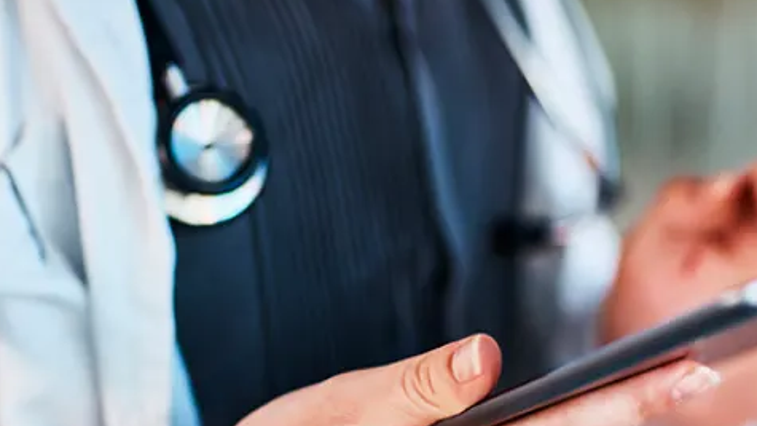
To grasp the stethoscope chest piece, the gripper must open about 0.04 meters.
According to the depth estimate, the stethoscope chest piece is 0.63 meters from the camera.
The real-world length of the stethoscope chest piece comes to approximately 0.06 meters.
